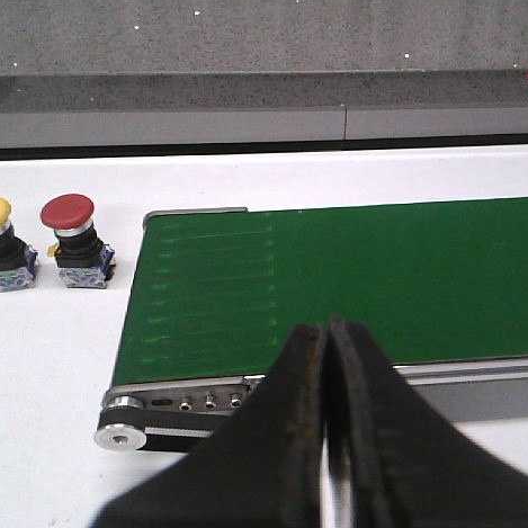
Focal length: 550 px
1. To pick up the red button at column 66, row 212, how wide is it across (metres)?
0.037 m or so.
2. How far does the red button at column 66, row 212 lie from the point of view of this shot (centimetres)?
Roughly 42.2 cm.
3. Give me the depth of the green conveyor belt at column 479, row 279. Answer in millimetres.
Its depth is about 382 mm.
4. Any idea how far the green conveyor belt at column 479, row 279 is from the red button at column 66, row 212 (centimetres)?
~30.8 cm
